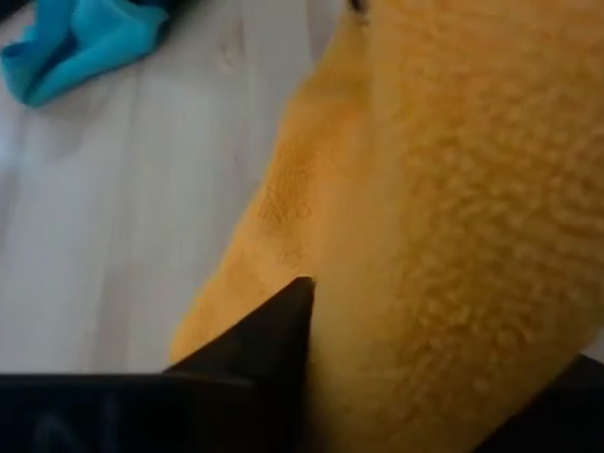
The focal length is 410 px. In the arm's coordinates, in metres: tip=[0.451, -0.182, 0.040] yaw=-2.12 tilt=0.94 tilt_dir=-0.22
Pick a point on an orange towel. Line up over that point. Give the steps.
Orange towel: pixel (347, 290)
Spot straight below the gripper: (408, 331)
Offset right in the image ~ 0.007 m (measured parallel to the ground, though from here the point appears left of the landing spot)
Offset up in the image ~ -0.011 m (measured parallel to the ground, though from here the point appears above the landing spot)
Image right, in the arm's axes = (cos(yaw), sin(yaw)) = (cos(-2.12), sin(-2.12)) = (-0.522, -0.853)
Image up, in the arm's axes = (-sin(yaw), cos(yaw)) = (0.853, -0.522)
Move = offset right * image right + offset up * image up = 0.007 * (-0.522, -0.853) + (-0.011) * (0.853, -0.522) = (-0.013, 0.000) m
New position = tip + move = (0.451, -0.182) + (-0.013, 0.000) = (0.438, -0.182) m
Distance to move = sqrt((-0.013)**2 + 0.000**2) = 0.013 m
Lined up before the move (within 0.02 m)? 0.013 < 0.02, so yes
